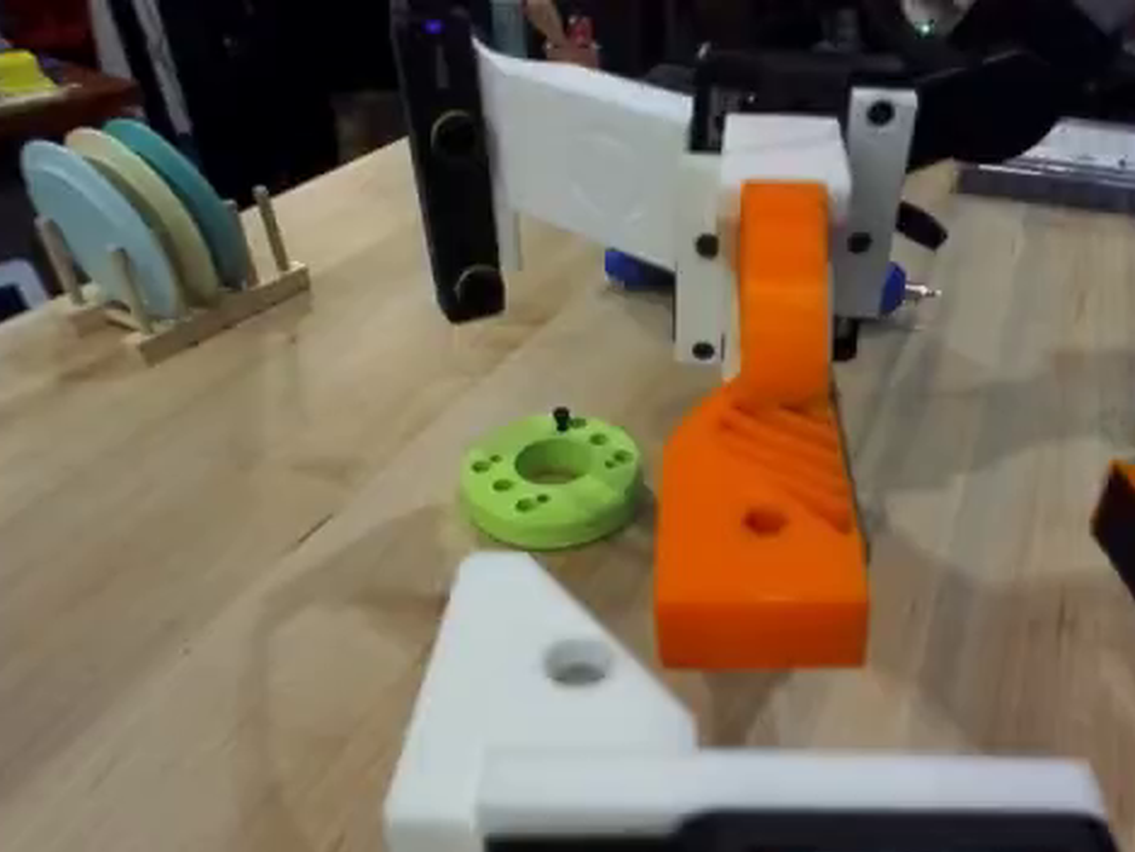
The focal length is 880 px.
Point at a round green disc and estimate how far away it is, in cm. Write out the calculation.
Position in the image: (548, 482)
Endpoints: (461, 481), (640, 481)
Apparent size = 640 - 461 = 179 px
Real size ≈ 8.6 cm
Distance = focal length × real size / apparent size = 880 × 8.6 / 179 = 42.3 cm
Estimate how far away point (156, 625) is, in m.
0.370
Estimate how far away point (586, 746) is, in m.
0.117
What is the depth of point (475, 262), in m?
0.356
